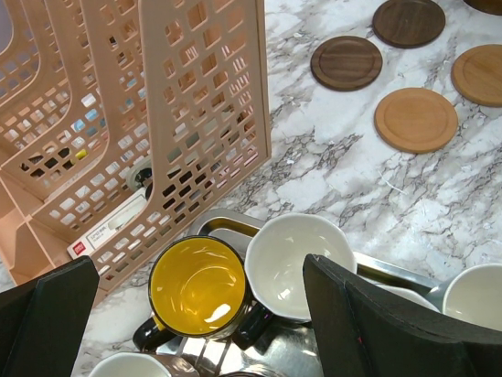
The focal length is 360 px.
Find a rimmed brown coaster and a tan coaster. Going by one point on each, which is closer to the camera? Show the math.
Rimmed brown coaster: at (346, 63), depth: about 46.5 cm
Tan coaster: at (417, 122), depth: about 41.8 cm
Comparison: 41.8 < 46.5
Answer: tan coaster
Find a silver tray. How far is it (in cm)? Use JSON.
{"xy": [284, 353], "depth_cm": 35.5}
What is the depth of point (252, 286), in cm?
28.0
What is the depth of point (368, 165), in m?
0.414
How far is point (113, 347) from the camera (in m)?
0.388
